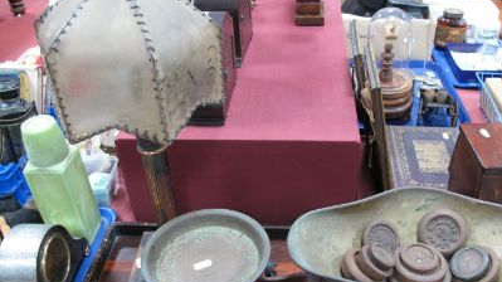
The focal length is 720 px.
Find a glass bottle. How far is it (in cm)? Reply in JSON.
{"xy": [59, 179], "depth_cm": 114.1}
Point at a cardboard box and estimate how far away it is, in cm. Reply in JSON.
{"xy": [417, 29], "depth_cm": 184.7}
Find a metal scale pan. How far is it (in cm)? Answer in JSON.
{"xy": [404, 210], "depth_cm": 100.0}
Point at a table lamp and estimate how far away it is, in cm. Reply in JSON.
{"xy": [131, 64], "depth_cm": 85.1}
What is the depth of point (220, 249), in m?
1.016
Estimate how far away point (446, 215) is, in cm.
96.8
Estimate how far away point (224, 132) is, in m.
1.205
